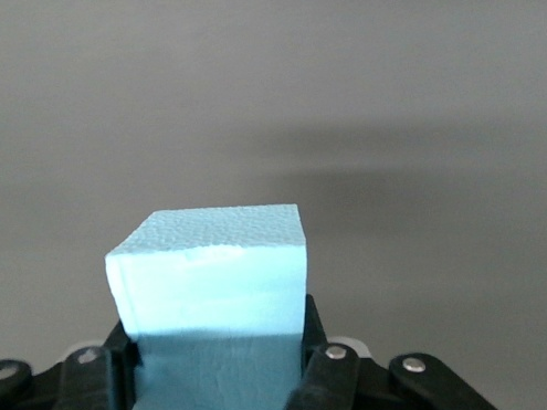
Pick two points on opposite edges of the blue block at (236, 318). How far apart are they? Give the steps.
True size ≈ 5.6 cm
Edge pixels: (121, 318), (303, 318)
Size in the image = 303 - 121 = 182 px
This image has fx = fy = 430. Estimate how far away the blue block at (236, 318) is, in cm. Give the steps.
Depth = focal length × true size / size in the image = 430 × 5.6 / 182 = 13.2 cm
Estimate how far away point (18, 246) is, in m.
0.488
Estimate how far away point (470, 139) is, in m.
0.442
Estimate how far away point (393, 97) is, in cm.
43.1
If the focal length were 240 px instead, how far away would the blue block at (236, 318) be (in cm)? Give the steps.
Depth = focal length × true size / size in the image = 240 × 5.6 / 182 = 7.4 cm
